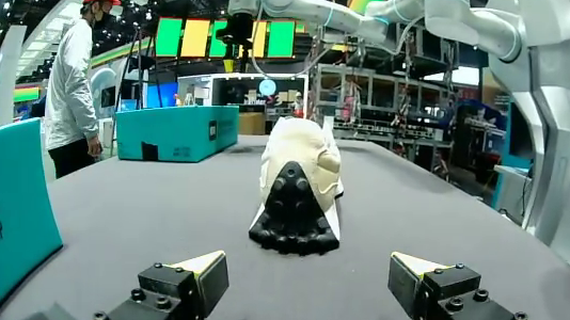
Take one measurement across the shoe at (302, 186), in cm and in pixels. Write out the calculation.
Physical size ≈ 12.1 cm
Opposite edges: (291, 251), (313, 123)
Apparent size = sqrt((313 - 291)^2 + (251 - 123)^2) = 130 px
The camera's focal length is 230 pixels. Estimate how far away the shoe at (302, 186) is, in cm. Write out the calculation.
Distance = focal length * physical size / apparent size = 230 * 12.1 / 130 = 21.4 cm
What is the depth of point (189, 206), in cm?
27.6
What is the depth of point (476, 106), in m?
3.463
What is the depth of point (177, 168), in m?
0.445
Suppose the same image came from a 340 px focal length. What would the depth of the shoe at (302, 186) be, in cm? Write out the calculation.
Distance = focal length * physical size / apparent size = 340 * 12.1 / 130 = 31.6 cm
